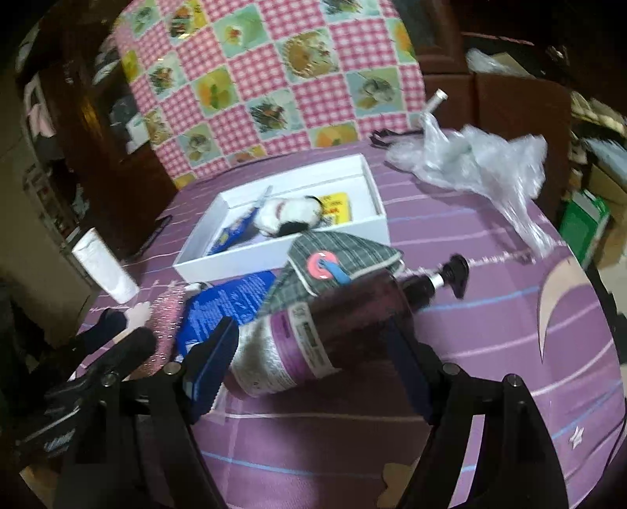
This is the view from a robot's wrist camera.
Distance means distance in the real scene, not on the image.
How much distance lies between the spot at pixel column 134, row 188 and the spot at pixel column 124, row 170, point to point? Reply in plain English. About 8.7 cm.
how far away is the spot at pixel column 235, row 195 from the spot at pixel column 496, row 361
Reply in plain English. Approximately 44.7 cm.
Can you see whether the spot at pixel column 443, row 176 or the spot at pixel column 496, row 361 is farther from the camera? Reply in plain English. Probably the spot at pixel column 443, row 176.
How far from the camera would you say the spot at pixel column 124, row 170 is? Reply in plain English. Maybe 67.4 cm.
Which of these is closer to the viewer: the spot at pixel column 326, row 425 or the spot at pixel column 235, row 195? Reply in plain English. The spot at pixel column 326, row 425 is nearer the lens.
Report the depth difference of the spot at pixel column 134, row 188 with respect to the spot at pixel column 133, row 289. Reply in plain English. The spot at pixel column 134, row 188 is farther by 39.1 cm.
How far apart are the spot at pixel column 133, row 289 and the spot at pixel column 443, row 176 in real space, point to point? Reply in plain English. Estimated: 50.5 cm.
